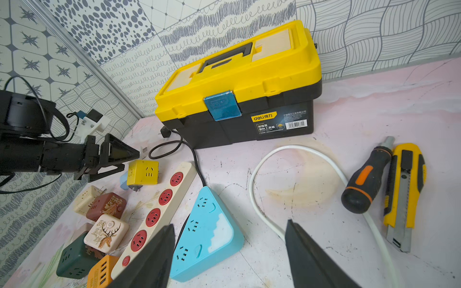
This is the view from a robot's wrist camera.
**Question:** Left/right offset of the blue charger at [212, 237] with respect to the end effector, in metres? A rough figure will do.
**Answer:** left: 0.03 metres

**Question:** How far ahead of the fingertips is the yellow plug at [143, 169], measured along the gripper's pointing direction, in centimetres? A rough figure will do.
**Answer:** approximately 28 centimetres

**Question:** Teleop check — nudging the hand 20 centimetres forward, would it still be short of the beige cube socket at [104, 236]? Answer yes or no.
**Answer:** no

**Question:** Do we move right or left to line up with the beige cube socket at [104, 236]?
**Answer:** left

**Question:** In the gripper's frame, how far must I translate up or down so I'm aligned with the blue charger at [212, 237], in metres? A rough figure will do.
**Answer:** down: 0.16 metres

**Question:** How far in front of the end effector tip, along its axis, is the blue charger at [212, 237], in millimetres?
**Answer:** approximately 104 millimetres

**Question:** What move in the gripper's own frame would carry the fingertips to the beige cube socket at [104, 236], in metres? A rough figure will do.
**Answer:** left: 0.26 metres, down: 0.23 metres, forward: 0.15 metres

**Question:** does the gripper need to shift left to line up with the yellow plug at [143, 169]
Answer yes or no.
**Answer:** yes

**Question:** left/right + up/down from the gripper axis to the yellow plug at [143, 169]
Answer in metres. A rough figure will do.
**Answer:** left: 0.23 metres, down: 0.16 metres

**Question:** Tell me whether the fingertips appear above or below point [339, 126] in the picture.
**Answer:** below

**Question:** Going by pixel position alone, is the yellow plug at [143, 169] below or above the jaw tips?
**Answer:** above

